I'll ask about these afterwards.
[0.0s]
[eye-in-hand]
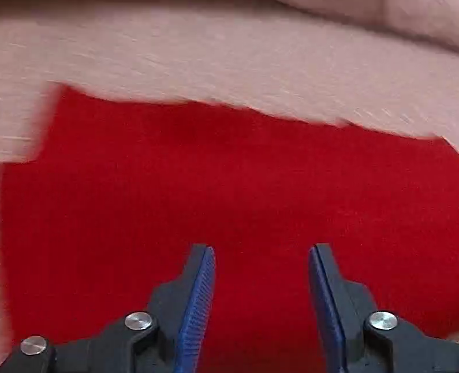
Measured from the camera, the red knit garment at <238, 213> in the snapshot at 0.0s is 10.3 inches away.
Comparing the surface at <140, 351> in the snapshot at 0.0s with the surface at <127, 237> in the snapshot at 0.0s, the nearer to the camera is the surface at <140, 351> in the snapshot at 0.0s.
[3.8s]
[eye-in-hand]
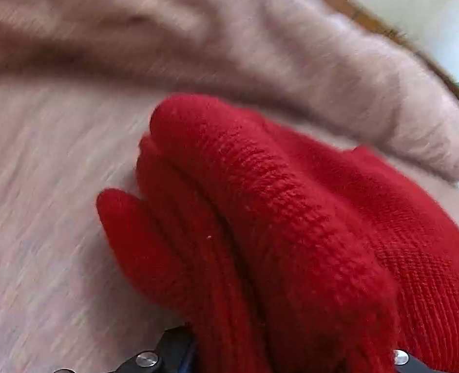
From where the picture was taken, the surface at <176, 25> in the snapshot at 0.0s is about 14.8 inches away.
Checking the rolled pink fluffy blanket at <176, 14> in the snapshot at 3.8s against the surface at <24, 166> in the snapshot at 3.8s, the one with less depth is the surface at <24, 166> in the snapshot at 3.8s.
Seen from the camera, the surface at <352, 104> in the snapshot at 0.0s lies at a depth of 15.6 inches.
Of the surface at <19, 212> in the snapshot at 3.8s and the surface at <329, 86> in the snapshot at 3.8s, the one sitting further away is the surface at <329, 86> in the snapshot at 3.8s.
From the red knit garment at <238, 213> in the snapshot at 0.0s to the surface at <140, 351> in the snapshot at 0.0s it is 7.5 inches.
